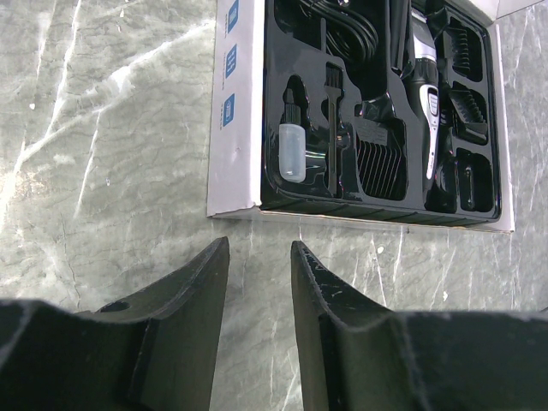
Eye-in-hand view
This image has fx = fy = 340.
<question>whats the distance gripper tips -> the white bottle at pixel x=292, y=152</question>
<answer>Roughly 62 millimetres</answer>
<question>Could you tell me how far to the left or right the black tray at pixel x=342, y=203 is from the fingers?</question>
<answer>Right: 46 millimetres</answer>
<question>For alignment with the white box at pixel x=233, y=128, what lateral step should the arm take?</question>
<answer>Left: 16 millimetres</answer>
<question>Work out how far left or right the thin brush at pixel x=333, y=128 is from the claw.</question>
<answer>Right: 42 millimetres</answer>
<question>What is the forward (approach-axis) distance from the jaw tips to the black tray at pixel x=342, y=203?</question>
<answer>Roughly 44 millimetres</answer>
<question>Euclidean distance, fingertips → the hair clipper at pixel x=425, y=103?</question>
<answer>Roughly 199 millimetres</answer>
